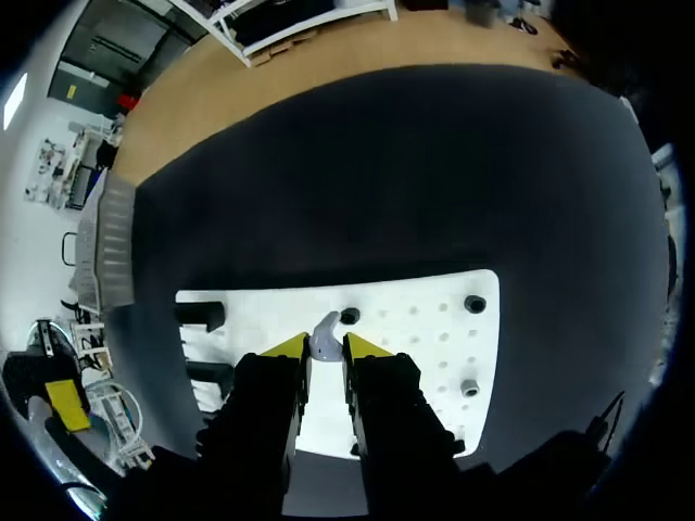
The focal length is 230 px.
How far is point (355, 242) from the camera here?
0.157 m

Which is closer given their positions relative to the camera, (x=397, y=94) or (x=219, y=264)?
(x=397, y=94)

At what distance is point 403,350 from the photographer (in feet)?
0.449

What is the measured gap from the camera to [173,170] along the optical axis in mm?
245

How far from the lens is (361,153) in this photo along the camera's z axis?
15.8 cm

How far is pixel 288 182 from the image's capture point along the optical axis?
177mm

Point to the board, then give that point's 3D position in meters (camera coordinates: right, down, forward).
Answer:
(434, 326), at (0.064, 0.046, 0.131)

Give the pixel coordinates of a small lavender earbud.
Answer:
(324, 337)

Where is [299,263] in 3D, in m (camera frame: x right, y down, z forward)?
(-0.026, 0.008, 0.170)

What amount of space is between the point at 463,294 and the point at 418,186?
77mm

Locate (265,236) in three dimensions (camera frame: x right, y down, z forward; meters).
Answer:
(-0.056, -0.014, 0.181)

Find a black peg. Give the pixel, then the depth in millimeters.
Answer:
(350, 316), 145 millimeters

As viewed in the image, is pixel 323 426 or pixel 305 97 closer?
pixel 323 426

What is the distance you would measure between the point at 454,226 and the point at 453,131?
0.238ft

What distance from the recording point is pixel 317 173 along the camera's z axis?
0.169 m

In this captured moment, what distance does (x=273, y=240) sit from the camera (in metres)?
0.179

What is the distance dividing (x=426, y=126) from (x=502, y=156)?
0.203 feet

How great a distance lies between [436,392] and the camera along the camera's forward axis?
0.414ft
